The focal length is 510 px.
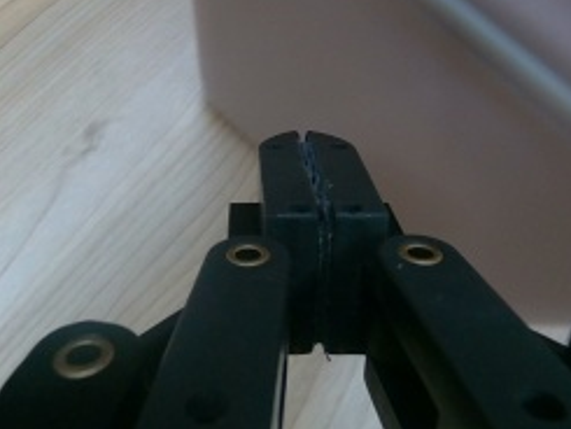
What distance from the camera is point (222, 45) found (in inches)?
6.43

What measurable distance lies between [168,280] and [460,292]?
131 mm

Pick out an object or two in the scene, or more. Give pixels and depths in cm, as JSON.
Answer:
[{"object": "pink wall", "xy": [425, 85], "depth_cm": 11.4}]

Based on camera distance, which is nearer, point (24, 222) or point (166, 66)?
point (24, 222)

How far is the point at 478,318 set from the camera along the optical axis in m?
0.07

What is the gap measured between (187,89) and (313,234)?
0.13 m

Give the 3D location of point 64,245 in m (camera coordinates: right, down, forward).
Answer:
(-0.081, 0.011, 0.181)

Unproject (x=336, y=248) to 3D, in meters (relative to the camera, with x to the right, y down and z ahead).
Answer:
(0.009, 0.006, 0.088)

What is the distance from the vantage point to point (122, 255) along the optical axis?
183 mm

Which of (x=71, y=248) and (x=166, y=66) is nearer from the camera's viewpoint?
(x=71, y=248)

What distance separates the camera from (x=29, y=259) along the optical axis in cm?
17.8

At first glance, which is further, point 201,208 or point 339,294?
point 201,208

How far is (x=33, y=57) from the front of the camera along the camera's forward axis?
0.639 feet

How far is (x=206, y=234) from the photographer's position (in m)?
0.19

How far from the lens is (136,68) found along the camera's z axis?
0.20 metres

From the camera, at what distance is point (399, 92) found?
4.75 inches

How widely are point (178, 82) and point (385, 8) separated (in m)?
0.12
